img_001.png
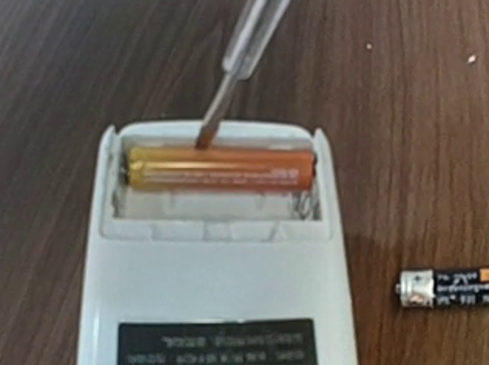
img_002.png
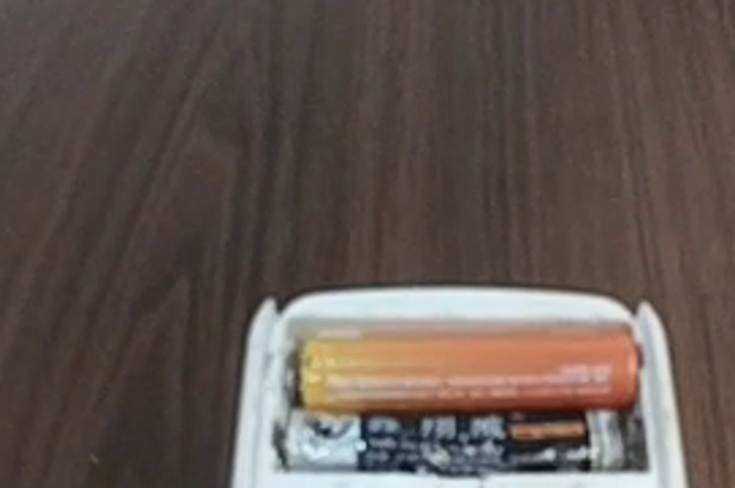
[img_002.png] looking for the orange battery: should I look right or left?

right

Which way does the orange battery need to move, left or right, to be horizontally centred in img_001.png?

right

